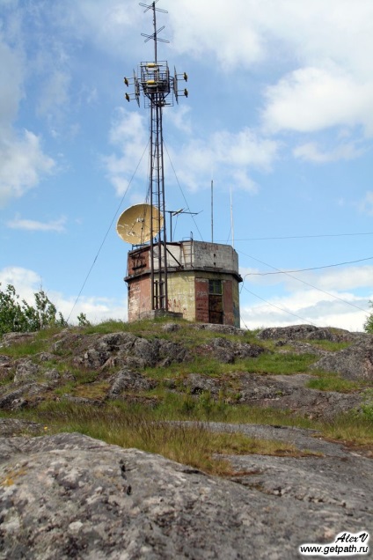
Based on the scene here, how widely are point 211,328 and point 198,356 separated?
4.55m

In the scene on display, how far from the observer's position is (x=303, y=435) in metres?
11.3

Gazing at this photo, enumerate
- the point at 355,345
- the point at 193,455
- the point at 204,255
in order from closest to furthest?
the point at 193,455 → the point at 355,345 → the point at 204,255

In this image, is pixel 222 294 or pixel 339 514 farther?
pixel 222 294

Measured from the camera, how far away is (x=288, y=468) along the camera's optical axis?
243 inches

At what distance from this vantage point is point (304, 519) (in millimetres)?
4328

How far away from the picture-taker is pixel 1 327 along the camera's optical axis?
179 ft

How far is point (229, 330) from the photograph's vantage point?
28.8 metres

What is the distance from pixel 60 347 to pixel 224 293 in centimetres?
1429

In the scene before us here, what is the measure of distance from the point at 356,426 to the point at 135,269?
26.1m

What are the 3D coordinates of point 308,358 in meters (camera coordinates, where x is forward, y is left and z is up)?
(24.59, -5.58, -3.60)

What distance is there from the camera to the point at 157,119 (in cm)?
3438

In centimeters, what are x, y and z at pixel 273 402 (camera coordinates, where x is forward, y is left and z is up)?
(1895, -306, -433)

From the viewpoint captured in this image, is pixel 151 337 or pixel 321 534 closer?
pixel 321 534

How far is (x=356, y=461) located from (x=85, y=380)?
14.3 m

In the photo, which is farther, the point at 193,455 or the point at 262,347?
the point at 262,347

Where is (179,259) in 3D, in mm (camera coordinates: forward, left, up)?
(35438, 493, 1364)

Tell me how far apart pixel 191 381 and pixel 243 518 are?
16663 mm

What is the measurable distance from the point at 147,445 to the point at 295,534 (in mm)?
2758

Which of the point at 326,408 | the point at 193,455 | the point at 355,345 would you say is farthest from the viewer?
the point at 355,345

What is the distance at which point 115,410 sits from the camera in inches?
600

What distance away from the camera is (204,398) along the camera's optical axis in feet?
58.4

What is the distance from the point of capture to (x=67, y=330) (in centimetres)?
2739
